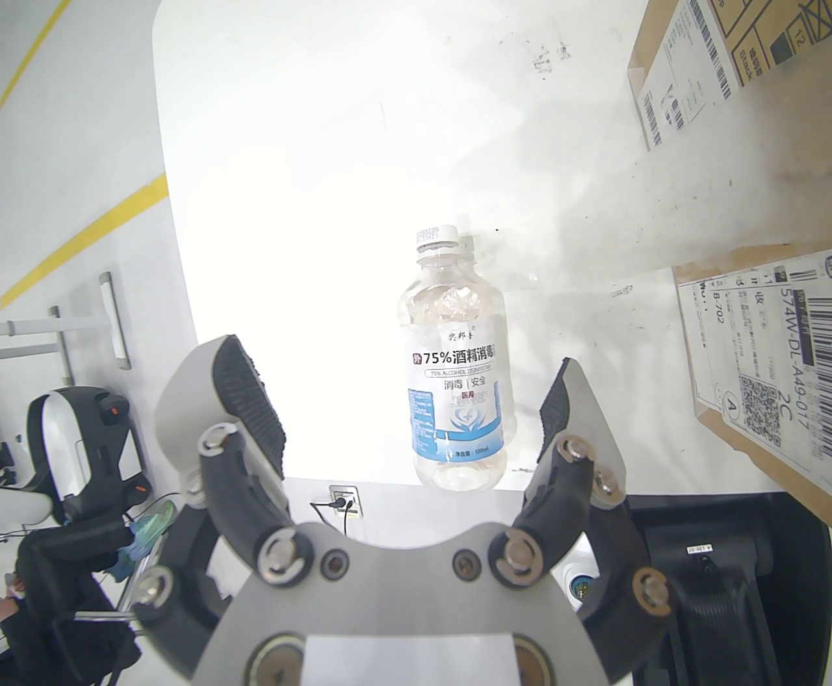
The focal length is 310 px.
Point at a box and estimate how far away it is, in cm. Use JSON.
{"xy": [697, 50], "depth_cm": 10.4}
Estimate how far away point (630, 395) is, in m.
0.21
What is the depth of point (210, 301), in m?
0.34
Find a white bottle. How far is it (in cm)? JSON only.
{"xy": [452, 315], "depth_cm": 19.1}
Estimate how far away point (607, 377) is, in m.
0.21
